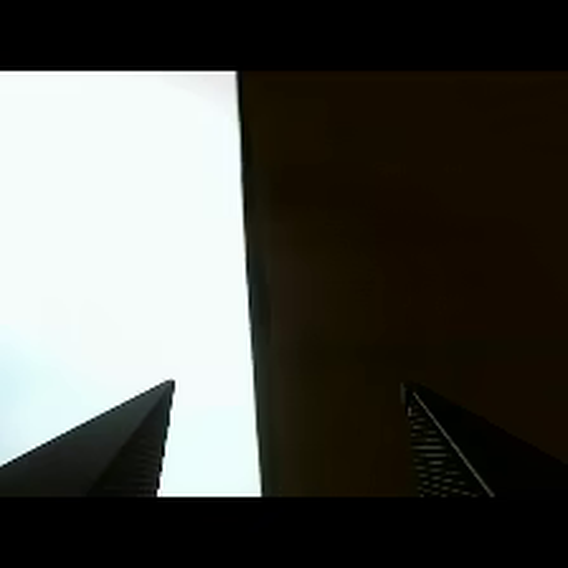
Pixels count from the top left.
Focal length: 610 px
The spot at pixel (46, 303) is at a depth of 0.266 meters.
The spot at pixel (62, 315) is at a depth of 0.267 meters.
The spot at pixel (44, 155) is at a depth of 0.269 meters.
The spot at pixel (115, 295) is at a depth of 0.272 meters.
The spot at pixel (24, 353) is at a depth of 0.263 meters.
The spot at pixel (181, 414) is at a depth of 0.275 meters.
